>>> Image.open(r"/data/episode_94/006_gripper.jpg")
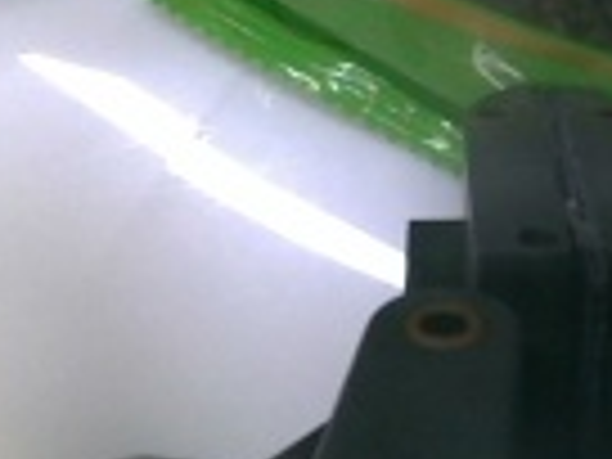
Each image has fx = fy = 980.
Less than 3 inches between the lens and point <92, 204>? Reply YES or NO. NO.
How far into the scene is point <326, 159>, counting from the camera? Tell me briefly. It's roughly 4.8 inches from the lens.
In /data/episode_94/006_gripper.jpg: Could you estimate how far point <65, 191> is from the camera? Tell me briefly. I'd estimate 5.1 inches.
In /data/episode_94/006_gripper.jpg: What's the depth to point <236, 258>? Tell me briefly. 4.8 inches from the camera.
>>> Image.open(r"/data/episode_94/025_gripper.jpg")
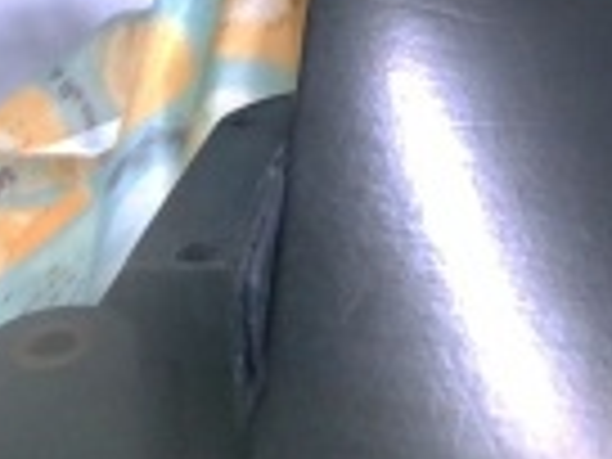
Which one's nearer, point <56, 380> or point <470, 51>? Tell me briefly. Point <56, 380> is closest.
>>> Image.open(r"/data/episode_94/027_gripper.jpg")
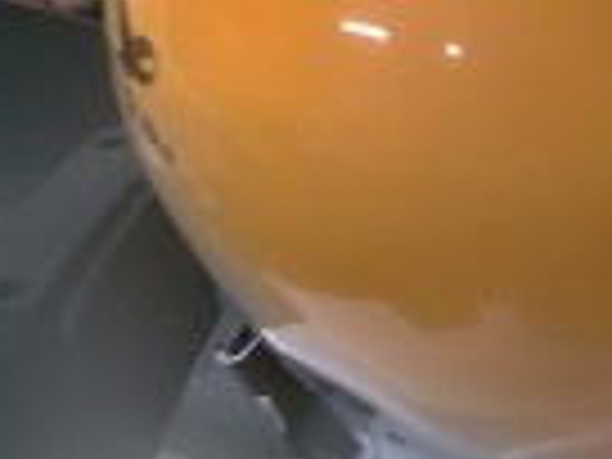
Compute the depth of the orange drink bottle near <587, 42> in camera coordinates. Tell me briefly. It's roughly 2.0 inches from the lens.
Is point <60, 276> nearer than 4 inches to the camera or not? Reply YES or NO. YES.
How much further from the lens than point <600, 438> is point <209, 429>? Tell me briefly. Close to 3.8 inches.
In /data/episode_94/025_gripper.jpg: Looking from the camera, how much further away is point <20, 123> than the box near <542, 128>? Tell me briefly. Around 7.9 inches deeper.
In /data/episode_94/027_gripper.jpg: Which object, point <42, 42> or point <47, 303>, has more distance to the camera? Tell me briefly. point <42, 42>
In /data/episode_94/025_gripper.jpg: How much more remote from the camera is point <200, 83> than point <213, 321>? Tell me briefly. It's 6.2 inches farther away.
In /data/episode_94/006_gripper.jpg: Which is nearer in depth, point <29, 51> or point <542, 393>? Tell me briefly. Point <542, 393>, it seems.
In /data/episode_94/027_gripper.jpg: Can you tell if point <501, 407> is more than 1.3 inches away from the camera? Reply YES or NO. YES.
